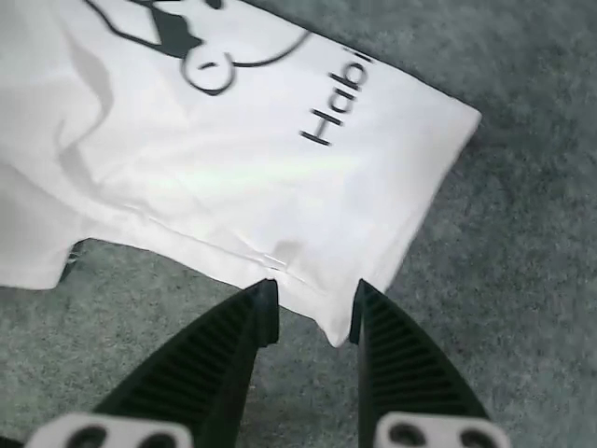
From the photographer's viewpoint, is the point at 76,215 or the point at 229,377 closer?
the point at 229,377

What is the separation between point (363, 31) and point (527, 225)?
15.5 centimetres

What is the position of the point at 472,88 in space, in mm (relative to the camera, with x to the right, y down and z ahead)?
(96, -79, 246)

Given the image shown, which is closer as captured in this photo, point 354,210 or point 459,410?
point 459,410

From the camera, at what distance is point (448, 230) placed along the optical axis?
263mm

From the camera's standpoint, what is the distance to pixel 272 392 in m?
0.275

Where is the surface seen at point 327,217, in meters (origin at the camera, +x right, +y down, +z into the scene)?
(0.012, -0.004, 0.257)

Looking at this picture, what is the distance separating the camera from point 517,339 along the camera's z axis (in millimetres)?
282

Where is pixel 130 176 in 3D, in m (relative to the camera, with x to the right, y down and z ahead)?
(-0.102, -0.027, 0.243)

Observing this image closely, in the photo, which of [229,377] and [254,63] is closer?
[229,377]

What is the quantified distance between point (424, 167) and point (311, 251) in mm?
86

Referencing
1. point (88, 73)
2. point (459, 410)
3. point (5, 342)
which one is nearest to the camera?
point (459, 410)

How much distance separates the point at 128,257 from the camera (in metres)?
0.253

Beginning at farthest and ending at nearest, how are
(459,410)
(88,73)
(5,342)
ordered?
(5,342) > (88,73) > (459,410)

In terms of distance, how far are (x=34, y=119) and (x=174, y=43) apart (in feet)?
0.293

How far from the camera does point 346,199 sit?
0.837 ft

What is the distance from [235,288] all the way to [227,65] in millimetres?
131

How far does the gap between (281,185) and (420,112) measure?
3.62 inches

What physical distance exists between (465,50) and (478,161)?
0.064m

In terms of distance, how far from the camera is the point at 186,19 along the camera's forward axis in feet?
0.750

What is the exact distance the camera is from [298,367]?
273mm

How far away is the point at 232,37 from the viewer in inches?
9.13

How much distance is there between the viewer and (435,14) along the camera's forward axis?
0.237m
